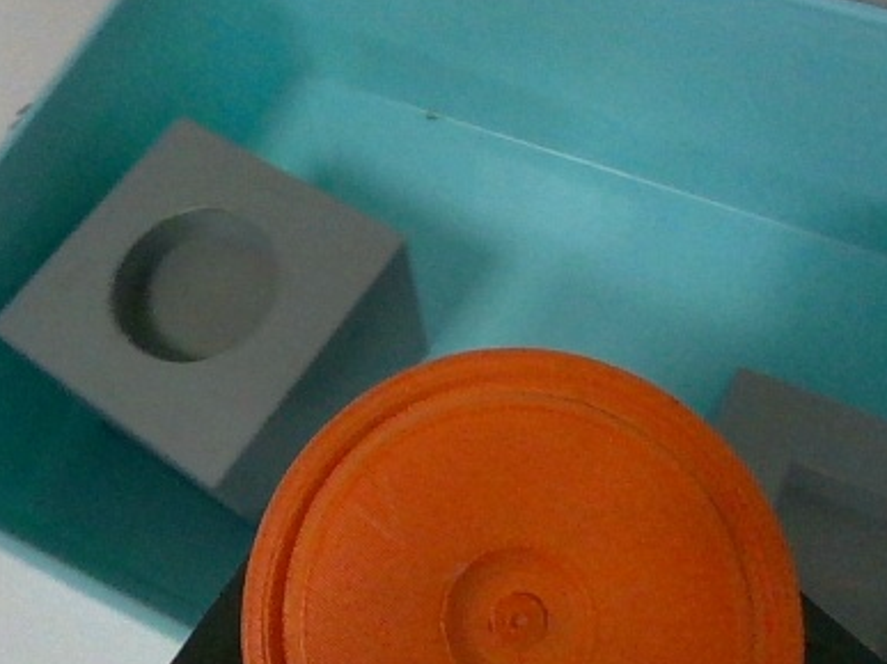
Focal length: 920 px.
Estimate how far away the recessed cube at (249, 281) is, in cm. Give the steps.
Real size ≈ 9.0 cm
Edges: (135, 433), (319, 190)
Size in pixels = sqrt((319 - 135)^2 + (433 - 190)^2) = 305 px
Distance from the camera = focal length * real size / size in pixels = 920 * 9.0 / 305 = 27.1 cm
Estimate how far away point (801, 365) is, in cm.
32.2
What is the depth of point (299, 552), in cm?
7.4
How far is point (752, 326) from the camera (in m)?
0.330
